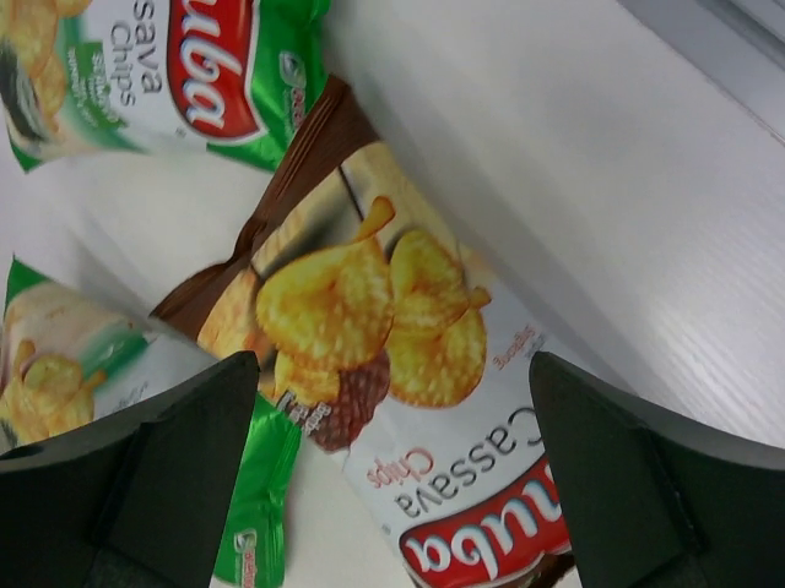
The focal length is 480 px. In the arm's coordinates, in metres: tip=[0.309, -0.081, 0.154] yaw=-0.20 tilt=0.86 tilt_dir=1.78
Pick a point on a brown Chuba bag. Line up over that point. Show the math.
Brown Chuba bag: at (394, 343)
Where the gripper would land: (460, 327)
Error right in the picture ~ -0.027 m
Error up in the picture ~ -0.008 m
Picture right, in the arm's axes = (cos(yaw), sin(yaw)) = (cos(-0.20), sin(-0.20)) = (0.980, -0.199)
Picture up, in the arm's axes = (-sin(yaw), cos(yaw)) = (0.199, 0.980)
Move = error right * picture right + error up * picture up = -0.027 * (0.980, -0.199) + (-0.008) * (0.199, 0.980) = (-0.028, -0.002) m
Target = tip + move = (0.309, -0.081) + (-0.028, -0.002) = (0.281, -0.083) m
Length of the move = sqrt((-0.028)**2 + (-0.002)**2) = 0.028 m
Lined up before moving (within 0.02 m)? 0.028 >= 0.02, so no
